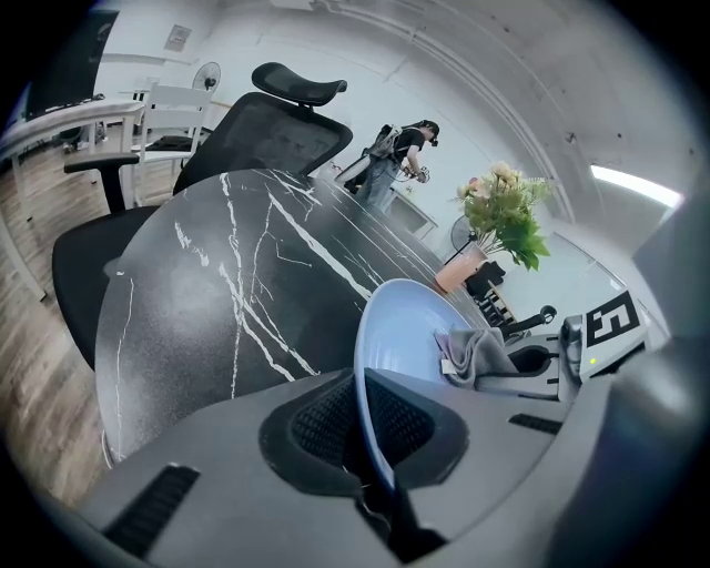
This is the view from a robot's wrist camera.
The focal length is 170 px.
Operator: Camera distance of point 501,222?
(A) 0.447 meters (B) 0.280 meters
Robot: B
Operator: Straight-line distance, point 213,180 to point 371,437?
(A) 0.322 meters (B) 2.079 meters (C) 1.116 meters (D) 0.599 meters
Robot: A
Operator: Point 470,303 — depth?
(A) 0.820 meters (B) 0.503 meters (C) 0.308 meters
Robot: B
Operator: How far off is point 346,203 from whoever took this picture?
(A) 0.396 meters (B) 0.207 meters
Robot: A
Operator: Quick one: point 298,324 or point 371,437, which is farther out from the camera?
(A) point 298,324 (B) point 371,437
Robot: A
